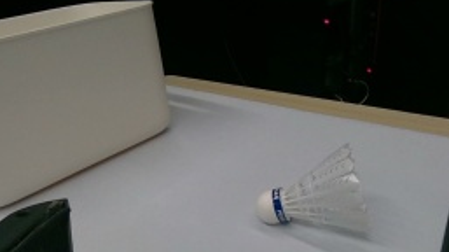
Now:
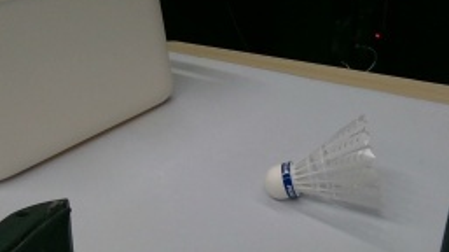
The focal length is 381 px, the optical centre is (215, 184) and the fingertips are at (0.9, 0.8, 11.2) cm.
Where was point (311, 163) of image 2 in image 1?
[300, 189]
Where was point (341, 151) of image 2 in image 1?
[327, 176]
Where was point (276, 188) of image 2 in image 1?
[268, 213]
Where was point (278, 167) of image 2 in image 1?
[269, 193]
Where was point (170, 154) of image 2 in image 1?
[166, 182]
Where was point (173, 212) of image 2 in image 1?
[168, 237]
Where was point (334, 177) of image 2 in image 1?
[322, 202]
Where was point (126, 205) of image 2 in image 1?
[123, 230]
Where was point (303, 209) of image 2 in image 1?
[293, 233]
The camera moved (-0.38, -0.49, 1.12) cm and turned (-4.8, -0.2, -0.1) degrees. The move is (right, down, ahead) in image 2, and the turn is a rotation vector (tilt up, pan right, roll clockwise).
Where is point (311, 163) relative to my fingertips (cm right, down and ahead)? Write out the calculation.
Match in image 1: (300, 189)
Lens distortion: small
Corrected for the turn = (300, 189) rotated by (4.8, 0.2, 0.1) degrees = (302, 157)
Disparity in x = 302 - 311 = -9 px, too small to triangulate
Depth: about 25.6 cm
Right of the camera = (x - centre x) * depth / focal length = (311 - 215) * 25.6 / 381 = 6.5 cm
Down from the camera = (y - centre y) * depth / focal length = (163 - 184) * 25.6 / 381 = -1.4 cm
Offset = (right, down, depth) - fingertips = (6.5, -1.4, 25.6) - (0.9, 0.8, 11.2) = (5.6, -2.2, 14.4) cm
Between the fingers? no
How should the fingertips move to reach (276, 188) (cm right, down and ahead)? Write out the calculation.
Match in image 1: (268, 213)
Lens distortion: small
Corrected for the turn = (268, 213) rotated by (4.8, 0.2, 0.1) degrees = (269, 181)
Disparity in x = 269 - 276 = -7 px, too small to triangulate
Depth: about 26.9 cm
Right of the camera = (x - centre x) * depth / focal length = (276 - 215) * 26.9 / 381 = 4.3 cm
Down from the camera = (y - centre y) * depth / focal length = (188 - 184) * 26.9 / 381 = 0.3 cm
Offset = (right, down, depth) - fingertips = (4.3, 0.3, 26.9) - (0.9, 0.8, 11.2) = (3.4, -0.5, 15.7) cm
Between the fingers? no
